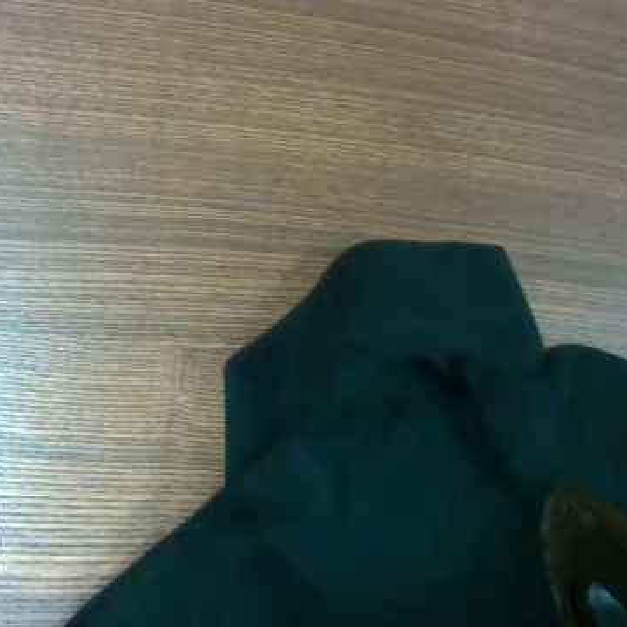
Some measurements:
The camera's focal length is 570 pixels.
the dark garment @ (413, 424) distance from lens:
24 cm
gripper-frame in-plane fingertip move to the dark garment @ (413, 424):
6 cm to the right; 8 cm down
